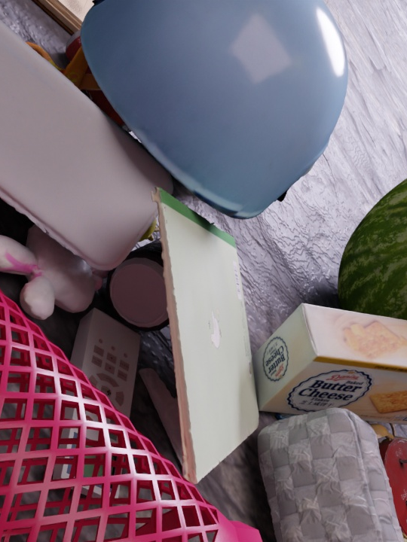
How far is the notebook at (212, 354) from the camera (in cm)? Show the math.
Edge pixels: (166, 191), (197, 483)
Actual size ≈ 22.7 cm
Size in pixels = √((197 - 166)² + (483 - 191)²) = 294 px
Focal length ≈ 690 px
Depth = focal length · actual size / size in pixels = 690 · 22.7 / 294 = 53.3 cm
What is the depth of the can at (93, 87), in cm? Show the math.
Edge pixels: (75, 33), (123, 127)
Actual size ≈ 10.0 cm
Size in pixels = √((123 - 75)² + (127 - 33)²) = 106 px
Depth = focal length · actual size / size in pixels = 690 · 10.0 / 106 = 65.1 cm
